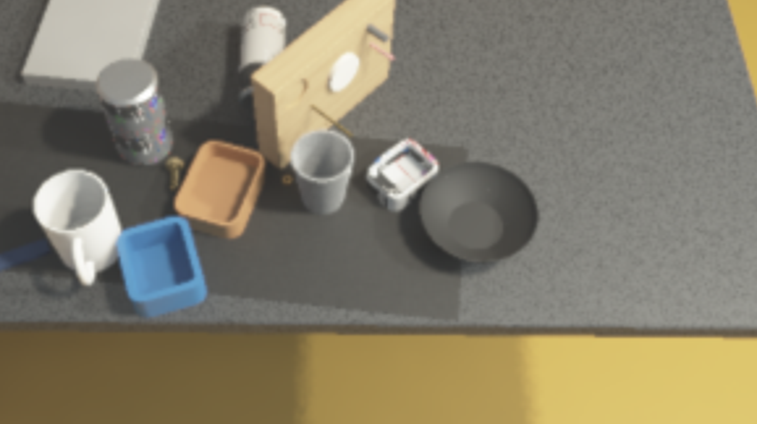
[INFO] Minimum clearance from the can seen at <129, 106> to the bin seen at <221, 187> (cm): 4.3
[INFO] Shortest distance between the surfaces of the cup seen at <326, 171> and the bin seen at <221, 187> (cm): 4.4
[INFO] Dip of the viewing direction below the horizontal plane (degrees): 59
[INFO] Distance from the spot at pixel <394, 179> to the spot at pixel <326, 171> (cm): 8.1
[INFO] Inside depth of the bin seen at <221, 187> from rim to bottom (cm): 2.7
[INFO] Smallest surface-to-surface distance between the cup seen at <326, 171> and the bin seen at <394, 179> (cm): 2.5
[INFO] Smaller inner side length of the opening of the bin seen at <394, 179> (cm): 4.8
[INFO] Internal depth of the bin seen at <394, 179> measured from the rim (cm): 2.5
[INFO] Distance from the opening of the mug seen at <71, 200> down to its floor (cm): 8.8
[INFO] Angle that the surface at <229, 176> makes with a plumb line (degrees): 89
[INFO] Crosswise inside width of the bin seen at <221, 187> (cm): 6.9
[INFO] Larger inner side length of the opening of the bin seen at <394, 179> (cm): 6.5
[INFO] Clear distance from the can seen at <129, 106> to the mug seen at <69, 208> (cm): 7.5
